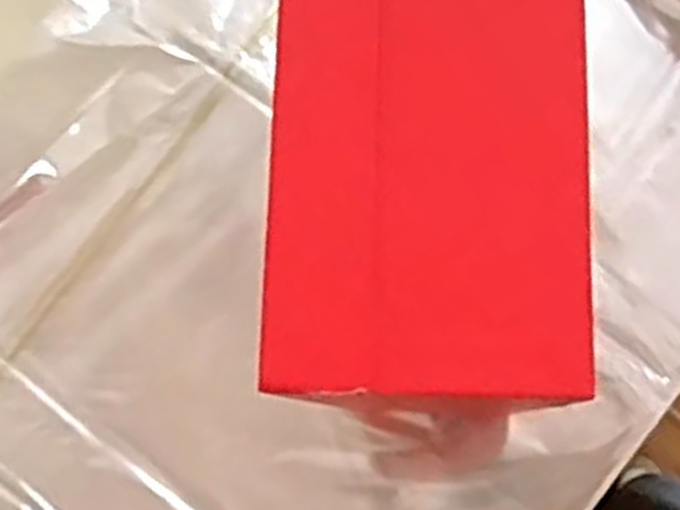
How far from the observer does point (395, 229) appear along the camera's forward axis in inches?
10.95

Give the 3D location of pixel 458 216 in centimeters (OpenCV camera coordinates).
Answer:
(3.4, -1.1, 27.7)

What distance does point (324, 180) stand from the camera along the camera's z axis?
0.917 feet

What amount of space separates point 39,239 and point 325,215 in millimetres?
421

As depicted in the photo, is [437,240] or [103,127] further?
[103,127]

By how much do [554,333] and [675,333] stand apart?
36.8 cm

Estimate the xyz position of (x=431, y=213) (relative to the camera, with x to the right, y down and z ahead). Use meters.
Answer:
(0.027, -0.012, 0.278)

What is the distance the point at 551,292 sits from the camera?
27.2 centimetres

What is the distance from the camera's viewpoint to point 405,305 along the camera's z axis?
275mm

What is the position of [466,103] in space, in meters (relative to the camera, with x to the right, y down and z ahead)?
(0.037, -0.044, 0.280)

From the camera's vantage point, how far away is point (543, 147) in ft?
0.901

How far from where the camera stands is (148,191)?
24.88 inches

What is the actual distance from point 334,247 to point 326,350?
0.029 meters

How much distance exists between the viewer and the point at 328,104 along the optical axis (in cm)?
28.2

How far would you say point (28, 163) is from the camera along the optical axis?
26.47 inches

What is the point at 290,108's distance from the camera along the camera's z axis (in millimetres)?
282

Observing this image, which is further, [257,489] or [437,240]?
[257,489]

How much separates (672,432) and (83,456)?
2.885 ft

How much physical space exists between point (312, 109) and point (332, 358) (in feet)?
0.234

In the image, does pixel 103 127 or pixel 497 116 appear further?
pixel 103 127

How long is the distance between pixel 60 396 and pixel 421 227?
418mm
